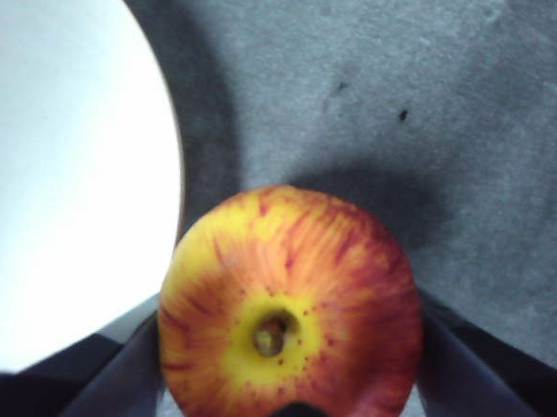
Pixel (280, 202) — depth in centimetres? 10.5 centimeters
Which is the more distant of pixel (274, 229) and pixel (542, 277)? pixel (542, 277)
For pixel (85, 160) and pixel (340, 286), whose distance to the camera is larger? pixel (85, 160)
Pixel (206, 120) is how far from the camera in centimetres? 16.6 centimeters
